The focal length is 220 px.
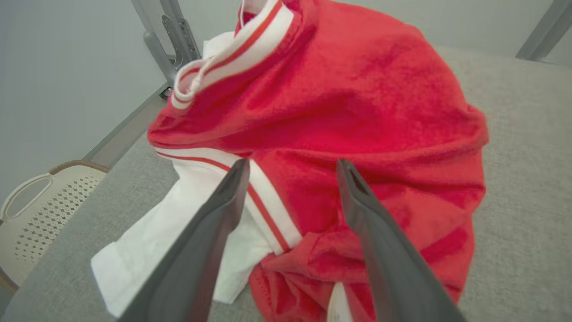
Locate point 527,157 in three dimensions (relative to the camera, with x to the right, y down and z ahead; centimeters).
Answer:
(17.6, 0.2, 15.0)

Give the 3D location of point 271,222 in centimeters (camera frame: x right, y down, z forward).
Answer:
(-0.7, 3.4, 11.0)

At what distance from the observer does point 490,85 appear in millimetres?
197

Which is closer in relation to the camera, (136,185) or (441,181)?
(441,181)

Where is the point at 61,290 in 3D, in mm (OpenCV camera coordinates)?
(-145, 88, 130)

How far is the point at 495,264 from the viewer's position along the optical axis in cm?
11.6

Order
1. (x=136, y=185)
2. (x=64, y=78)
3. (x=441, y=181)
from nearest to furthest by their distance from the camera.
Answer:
(x=441, y=181) < (x=136, y=185) < (x=64, y=78)

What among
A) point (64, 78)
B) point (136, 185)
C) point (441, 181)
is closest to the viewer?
point (441, 181)

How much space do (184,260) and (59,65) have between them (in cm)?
67.5

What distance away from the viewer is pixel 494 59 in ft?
0.722

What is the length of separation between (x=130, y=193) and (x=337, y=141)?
6.31 inches

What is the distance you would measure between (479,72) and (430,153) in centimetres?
18.0

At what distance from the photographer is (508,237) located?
122mm

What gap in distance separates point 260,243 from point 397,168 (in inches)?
3.08

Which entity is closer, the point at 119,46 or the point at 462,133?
the point at 462,133

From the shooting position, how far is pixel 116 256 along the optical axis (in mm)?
133

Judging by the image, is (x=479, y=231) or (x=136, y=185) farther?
(x=136, y=185)

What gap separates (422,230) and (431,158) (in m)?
0.035

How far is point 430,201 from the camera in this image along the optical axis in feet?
0.337

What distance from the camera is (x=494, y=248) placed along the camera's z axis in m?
0.120

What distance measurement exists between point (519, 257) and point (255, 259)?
148 millimetres

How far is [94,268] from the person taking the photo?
13.3cm

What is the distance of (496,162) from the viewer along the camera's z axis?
0.492 ft
